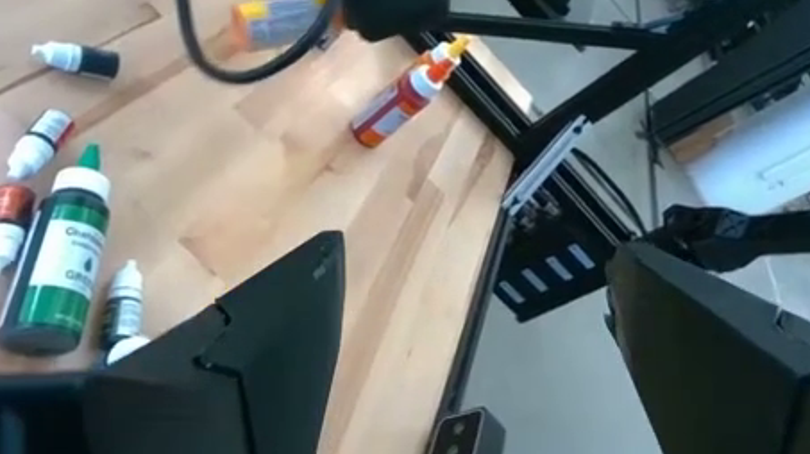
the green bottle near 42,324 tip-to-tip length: 12.0 cm
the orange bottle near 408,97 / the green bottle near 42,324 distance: 31.8 cm
